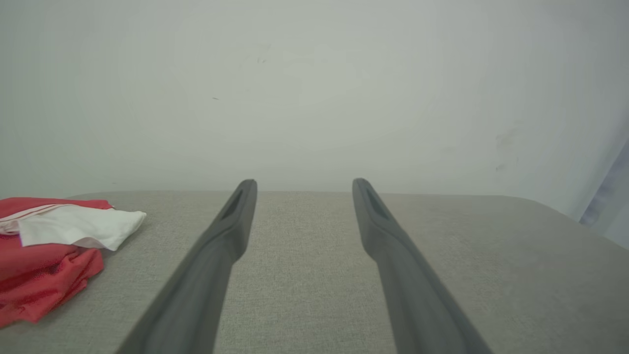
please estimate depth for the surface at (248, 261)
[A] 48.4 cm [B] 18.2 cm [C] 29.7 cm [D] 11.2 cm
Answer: [C] 29.7 cm
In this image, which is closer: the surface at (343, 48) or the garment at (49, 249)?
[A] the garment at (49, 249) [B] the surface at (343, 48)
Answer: [A] the garment at (49, 249)
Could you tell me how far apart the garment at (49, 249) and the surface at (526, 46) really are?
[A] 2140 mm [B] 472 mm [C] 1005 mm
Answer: [C] 1005 mm
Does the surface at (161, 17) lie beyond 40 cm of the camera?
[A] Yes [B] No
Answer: [A] Yes
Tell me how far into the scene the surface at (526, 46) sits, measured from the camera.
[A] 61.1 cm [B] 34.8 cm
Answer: [A] 61.1 cm
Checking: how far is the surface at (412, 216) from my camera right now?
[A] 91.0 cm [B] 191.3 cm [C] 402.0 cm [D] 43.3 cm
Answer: [D] 43.3 cm
